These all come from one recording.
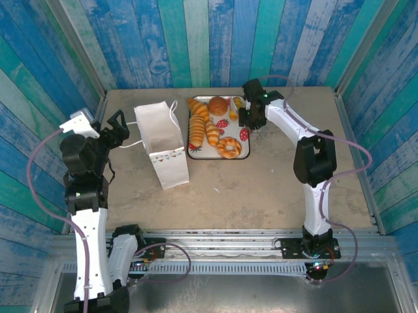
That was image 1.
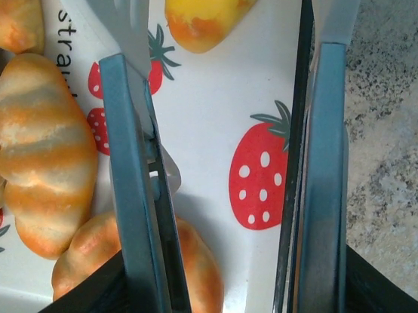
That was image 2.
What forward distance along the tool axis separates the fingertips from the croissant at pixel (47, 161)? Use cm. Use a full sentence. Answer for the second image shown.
The approach depth from the fingertips to the croissant at pixel (47, 161) is about 7.4 centimeters.
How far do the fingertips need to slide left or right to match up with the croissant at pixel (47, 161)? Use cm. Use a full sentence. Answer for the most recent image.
For the fingers to line up with the croissant at pixel (47, 161), the hand should shift 10.9 centimeters to the left.
